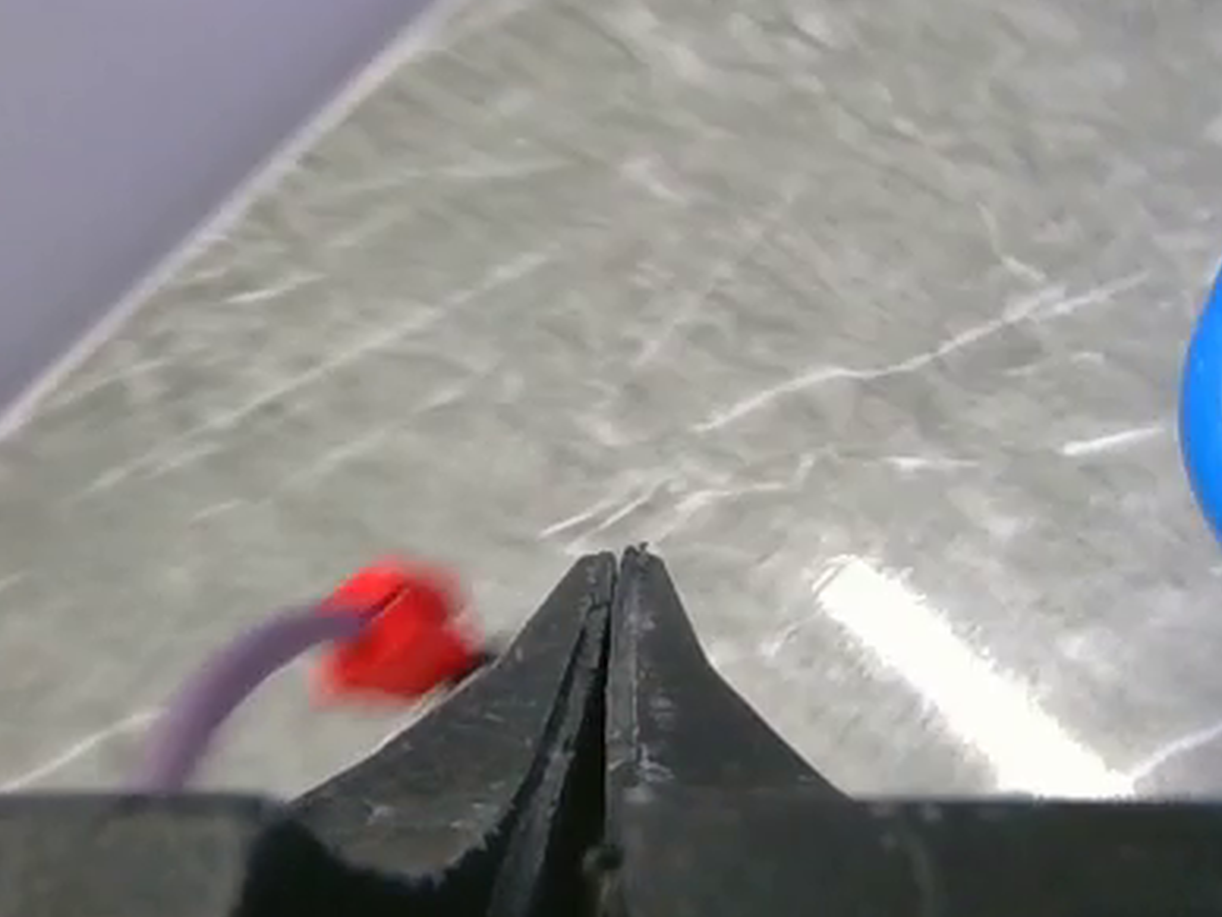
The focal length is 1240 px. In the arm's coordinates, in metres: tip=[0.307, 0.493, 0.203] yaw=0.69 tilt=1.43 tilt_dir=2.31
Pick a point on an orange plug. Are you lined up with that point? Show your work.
Orange plug: pixel (417, 647)
Where the gripper would land if lowered straight down: (912, 876)
Offset right in the image ≈ -0.045 m
Offset up in the image ≈ 0.008 m
Image right, in the arm's axes = (cos(yaw), sin(yaw)) = (cos(0.69), sin(0.69)) = (0.771, 0.637)
Image up, in the arm's axes = (-sin(yaw), cos(yaw)) = (-0.637, 0.771)
Move = offset right × image right + offset up × image up = -0.045 × (0.771, 0.637) + 0.008 × (-0.637, 0.771) = (-0.040, -0.022) m
Target = tip + move = (0.307, 0.493) + (-0.040, -0.022) = (0.267, 0.471) m
Distance to move = √((-0.040)² + (-0.022)²) = 0.046 m
Lined up (within 0.02 m)? 0.046 ≥ 0.02, so no
